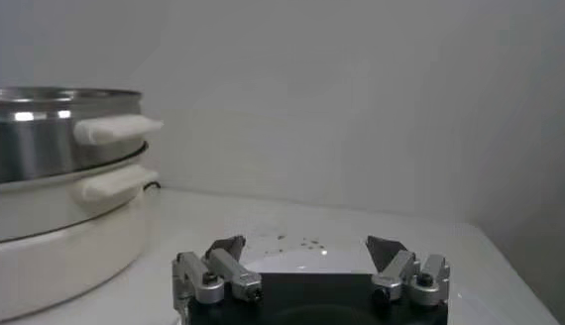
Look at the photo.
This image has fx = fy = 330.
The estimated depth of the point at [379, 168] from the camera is 0.594 meters.
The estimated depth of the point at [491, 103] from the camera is 0.515 meters.
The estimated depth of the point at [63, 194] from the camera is 0.325 meters.
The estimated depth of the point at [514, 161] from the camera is 0.527 meters.
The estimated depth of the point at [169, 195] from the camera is 0.651 meters.
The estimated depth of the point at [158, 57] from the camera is 0.667 meters.
